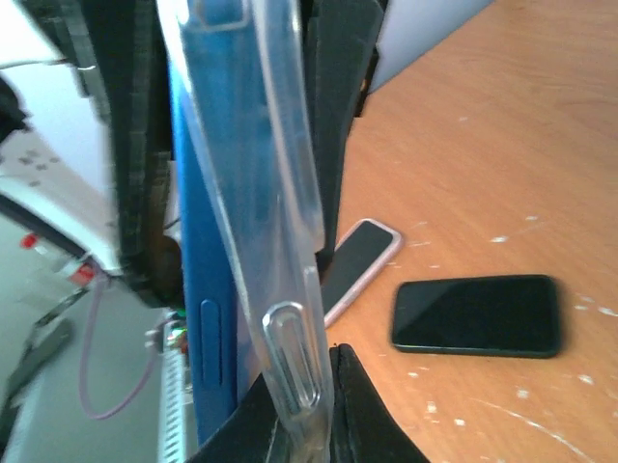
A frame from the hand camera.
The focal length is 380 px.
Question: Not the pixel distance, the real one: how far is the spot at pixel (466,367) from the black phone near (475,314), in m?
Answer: Just about 0.048 m.

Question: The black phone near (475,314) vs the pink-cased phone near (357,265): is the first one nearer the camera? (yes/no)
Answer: yes

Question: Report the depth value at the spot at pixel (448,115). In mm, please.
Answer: The camera is 558 mm from the spot at pixel (448,115).

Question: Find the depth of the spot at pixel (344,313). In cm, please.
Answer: 44.6 cm.

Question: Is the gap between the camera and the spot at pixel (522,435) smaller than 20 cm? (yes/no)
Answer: no

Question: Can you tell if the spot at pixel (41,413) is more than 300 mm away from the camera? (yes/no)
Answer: yes

